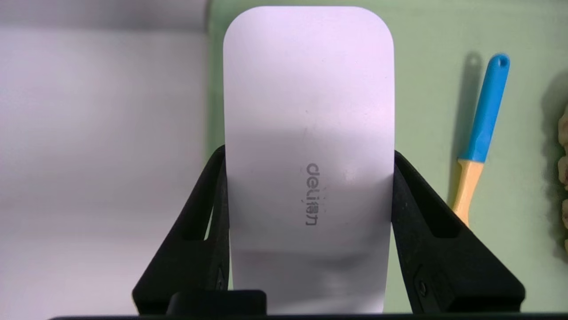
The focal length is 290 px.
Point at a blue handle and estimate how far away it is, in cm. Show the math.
Pixel: (498, 66)
Opposite edges: (472, 160), (503, 53)
Span in pixels = sqrt((503 - 472)**2 + (160 - 53)**2) = 111 px
Actual span ~ 7.6 cm
Depth = focal length * actual span / span in pixels = 290 * 7.6 / 111 = 19.9 cm
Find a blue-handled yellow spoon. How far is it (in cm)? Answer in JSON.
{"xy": [472, 160], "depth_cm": 20.3}
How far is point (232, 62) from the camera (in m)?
0.109
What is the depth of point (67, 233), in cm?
20.7
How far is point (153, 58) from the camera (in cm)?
20.9
